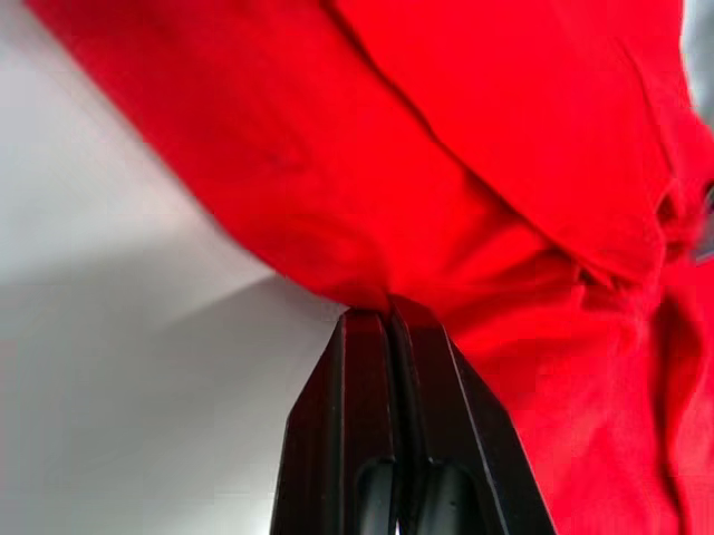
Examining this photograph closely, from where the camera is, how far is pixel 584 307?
12.8 cm

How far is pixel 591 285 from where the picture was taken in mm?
136

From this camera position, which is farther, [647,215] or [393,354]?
[647,215]

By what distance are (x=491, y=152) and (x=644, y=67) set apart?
3.61 inches

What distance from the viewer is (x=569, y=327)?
122 millimetres

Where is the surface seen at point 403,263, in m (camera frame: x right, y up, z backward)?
(0.011, 0.001, -0.100)

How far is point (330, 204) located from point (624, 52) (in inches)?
5.15

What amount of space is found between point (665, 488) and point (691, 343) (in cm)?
5.5

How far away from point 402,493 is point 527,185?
3.58 inches

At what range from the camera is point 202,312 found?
87mm

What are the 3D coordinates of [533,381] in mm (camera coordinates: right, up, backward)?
(46, -29, -114)

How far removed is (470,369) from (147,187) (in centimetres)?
6.6

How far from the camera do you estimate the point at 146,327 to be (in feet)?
0.28

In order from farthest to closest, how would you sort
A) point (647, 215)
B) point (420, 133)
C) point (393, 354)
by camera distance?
point (647, 215) → point (420, 133) → point (393, 354)

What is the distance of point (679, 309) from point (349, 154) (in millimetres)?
152

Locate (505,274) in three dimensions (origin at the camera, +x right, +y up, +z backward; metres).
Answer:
(0.040, -0.001, -0.117)

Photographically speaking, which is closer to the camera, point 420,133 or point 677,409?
point 420,133

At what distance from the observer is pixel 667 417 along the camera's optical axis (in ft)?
0.54

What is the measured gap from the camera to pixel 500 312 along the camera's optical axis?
0.364 ft

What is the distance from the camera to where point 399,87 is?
9.9 cm

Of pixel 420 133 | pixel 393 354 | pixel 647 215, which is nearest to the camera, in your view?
pixel 393 354

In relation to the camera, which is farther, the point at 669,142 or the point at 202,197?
the point at 669,142

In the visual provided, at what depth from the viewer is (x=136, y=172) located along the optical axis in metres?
0.08
